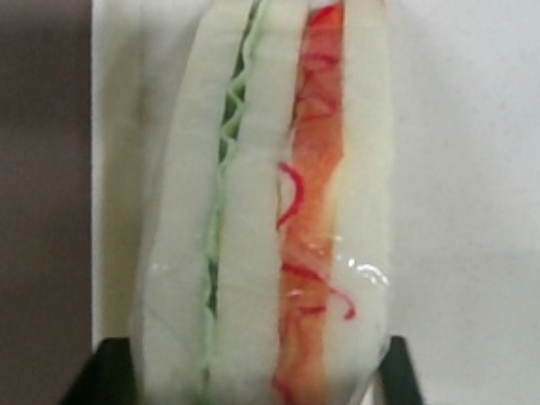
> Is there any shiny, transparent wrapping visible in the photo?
Yes, shiny, transparent wrapping is visible.
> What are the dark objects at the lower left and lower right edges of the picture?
They appear to be the fingers of the gripper.
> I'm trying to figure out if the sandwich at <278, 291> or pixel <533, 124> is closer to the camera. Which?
The sandwich at <278, 291>.
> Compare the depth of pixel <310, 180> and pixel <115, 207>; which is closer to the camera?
Pixel <310, 180>.
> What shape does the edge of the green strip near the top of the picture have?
The green strip has a wavy, zigzag edge.
